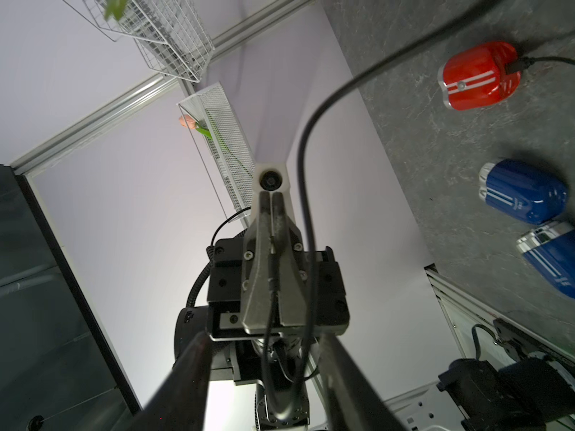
- Distance the end effector must still advance to draw level with the blue shaver at pixel (x=522, y=190)? No need to be exact.
- About 0.17 m.
- lateral offset of the blue shaver at pixel (x=522, y=190) from the gripper fingers? No need to be exact.
- Right 0.26 m.
